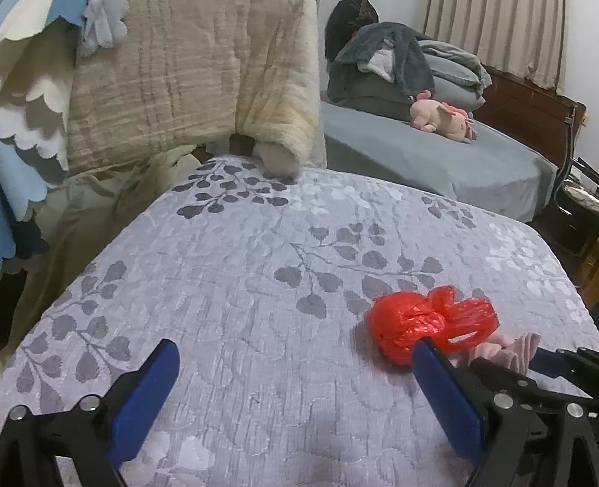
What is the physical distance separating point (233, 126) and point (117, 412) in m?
0.44

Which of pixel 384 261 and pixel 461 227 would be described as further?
pixel 461 227

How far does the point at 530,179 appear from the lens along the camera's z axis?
108.3 centimetres

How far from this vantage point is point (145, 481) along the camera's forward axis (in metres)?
0.10

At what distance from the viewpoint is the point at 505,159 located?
3.573 ft

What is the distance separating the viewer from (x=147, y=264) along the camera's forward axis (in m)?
0.23

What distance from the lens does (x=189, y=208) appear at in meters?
0.30

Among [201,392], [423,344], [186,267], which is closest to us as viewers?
[423,344]

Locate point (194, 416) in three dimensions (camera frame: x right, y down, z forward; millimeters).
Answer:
(-59, 97, 138)

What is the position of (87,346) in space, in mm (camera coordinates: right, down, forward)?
(-147, 70, 156)

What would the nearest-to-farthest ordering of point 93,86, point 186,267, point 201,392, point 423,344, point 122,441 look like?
point 122,441 < point 423,344 < point 201,392 < point 186,267 < point 93,86

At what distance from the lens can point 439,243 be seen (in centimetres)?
31.8

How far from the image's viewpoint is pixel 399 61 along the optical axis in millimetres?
1148

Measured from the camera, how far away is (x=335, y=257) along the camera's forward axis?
27.1 centimetres

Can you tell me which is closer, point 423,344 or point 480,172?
point 423,344

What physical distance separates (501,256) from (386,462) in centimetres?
30.0

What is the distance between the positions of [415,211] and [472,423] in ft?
1.11

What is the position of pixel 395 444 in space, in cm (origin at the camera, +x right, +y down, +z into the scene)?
(5.7, 11.7, 13.6)

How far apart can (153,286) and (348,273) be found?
0.17 meters

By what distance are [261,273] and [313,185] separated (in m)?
0.18

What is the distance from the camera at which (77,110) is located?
0.871 ft

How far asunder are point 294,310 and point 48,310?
0.669 feet
